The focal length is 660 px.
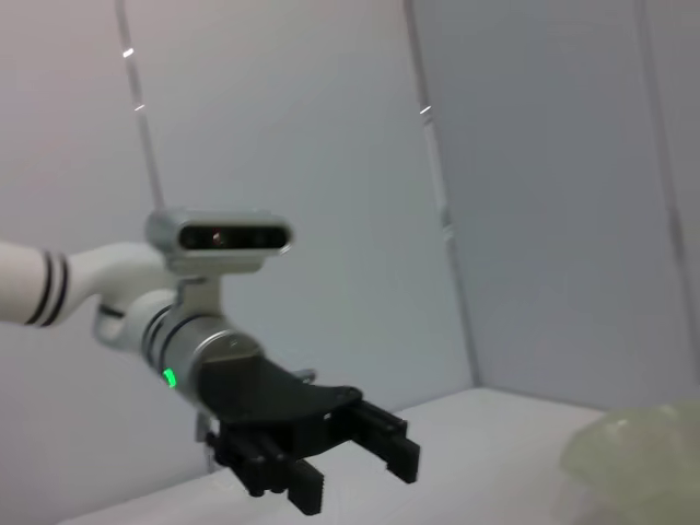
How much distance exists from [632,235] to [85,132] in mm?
647

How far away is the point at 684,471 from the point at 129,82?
74.7 cm

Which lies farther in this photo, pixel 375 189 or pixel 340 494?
pixel 375 189

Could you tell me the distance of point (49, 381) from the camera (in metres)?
0.80

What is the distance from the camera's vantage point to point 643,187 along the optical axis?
650 millimetres

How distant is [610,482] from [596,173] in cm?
33.4

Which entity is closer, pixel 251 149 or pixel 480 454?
pixel 480 454

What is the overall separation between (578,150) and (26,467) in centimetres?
72.7

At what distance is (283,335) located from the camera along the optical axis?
2.950 feet

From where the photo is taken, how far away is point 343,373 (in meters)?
0.93

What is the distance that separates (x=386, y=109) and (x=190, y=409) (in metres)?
0.50

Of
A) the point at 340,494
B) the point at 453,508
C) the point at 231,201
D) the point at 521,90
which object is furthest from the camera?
the point at 231,201

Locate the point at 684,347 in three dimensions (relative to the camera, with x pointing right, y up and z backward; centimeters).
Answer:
(31.5, -8.0, -64.4)

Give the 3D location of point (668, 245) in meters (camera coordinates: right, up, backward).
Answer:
(0.297, 0.018, -0.637)

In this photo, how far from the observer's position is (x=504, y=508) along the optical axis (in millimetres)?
561

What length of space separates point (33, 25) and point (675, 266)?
2.551 feet

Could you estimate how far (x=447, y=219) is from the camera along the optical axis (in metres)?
0.98

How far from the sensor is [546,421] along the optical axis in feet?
2.52

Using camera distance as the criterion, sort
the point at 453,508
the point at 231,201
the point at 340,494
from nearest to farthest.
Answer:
the point at 453,508, the point at 340,494, the point at 231,201

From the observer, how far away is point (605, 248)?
27.92 inches

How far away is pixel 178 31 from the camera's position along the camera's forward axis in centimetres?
87.5

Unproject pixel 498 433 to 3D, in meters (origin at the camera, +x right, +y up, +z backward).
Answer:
(0.161, -0.194, -0.761)

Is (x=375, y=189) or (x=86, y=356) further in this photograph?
(x=375, y=189)
